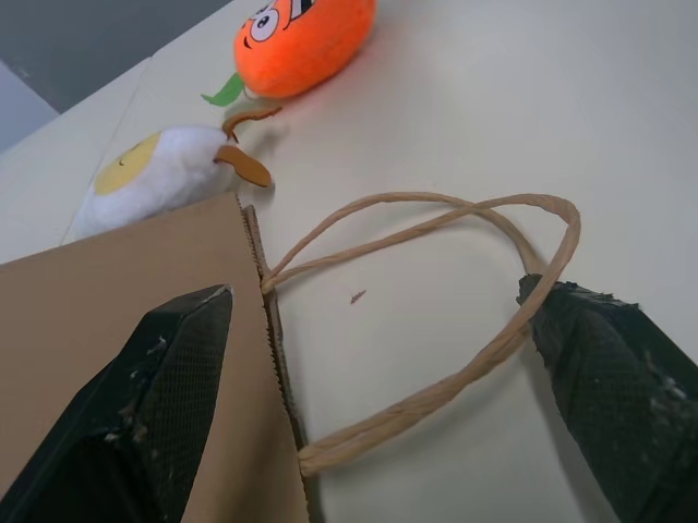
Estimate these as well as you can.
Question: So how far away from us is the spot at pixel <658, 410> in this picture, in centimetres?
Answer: Its depth is about 6 centimetres.

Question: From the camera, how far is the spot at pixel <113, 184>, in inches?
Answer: The spot at pixel <113, 184> sits about 9 inches away.

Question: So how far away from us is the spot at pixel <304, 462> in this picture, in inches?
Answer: 4 inches or so.

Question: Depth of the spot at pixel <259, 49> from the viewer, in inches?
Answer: It's about 10 inches away.

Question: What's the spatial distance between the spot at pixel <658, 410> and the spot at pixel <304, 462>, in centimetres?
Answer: I'd say 8 centimetres.

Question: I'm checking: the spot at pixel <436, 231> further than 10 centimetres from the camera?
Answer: Yes.

